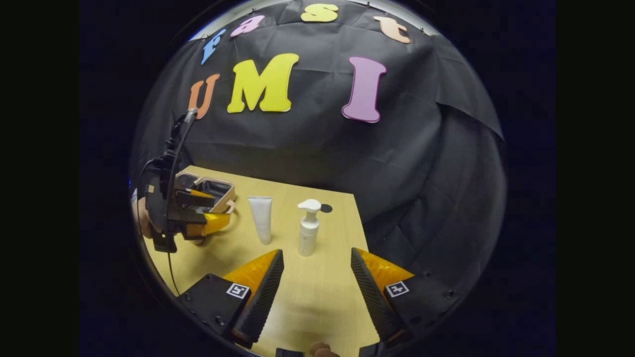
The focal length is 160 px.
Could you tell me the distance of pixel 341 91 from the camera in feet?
1.807

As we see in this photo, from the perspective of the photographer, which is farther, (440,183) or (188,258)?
(440,183)

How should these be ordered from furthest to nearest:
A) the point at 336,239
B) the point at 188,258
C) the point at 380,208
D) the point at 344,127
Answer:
the point at 380,208 → the point at 344,127 → the point at 336,239 → the point at 188,258

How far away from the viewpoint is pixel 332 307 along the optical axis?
0.972 ft

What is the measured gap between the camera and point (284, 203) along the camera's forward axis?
66.2cm

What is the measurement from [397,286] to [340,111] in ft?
2.307

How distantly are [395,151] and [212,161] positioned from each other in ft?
3.224

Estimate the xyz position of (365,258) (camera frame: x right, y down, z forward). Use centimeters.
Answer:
(4.2, 6.0, 12.0)

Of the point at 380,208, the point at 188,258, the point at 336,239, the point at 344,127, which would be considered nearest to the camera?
the point at 188,258

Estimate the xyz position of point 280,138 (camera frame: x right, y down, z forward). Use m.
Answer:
(-0.154, -0.288, 0.694)

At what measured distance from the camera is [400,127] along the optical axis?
625mm

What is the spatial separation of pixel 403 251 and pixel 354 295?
0.738 meters

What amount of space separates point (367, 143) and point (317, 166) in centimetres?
26.5

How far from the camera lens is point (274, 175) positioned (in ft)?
2.646

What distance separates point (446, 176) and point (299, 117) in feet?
2.595

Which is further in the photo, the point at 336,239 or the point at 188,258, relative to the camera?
the point at 336,239

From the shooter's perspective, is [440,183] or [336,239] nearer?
[336,239]

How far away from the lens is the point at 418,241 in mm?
782

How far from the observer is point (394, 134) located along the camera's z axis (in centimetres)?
64.4

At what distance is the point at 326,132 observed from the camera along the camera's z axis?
66.2 cm

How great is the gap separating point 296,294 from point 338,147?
25.78 inches

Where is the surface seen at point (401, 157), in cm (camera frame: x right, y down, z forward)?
(42.5, -20.1, 69.9)

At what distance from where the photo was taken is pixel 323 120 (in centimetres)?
63.1
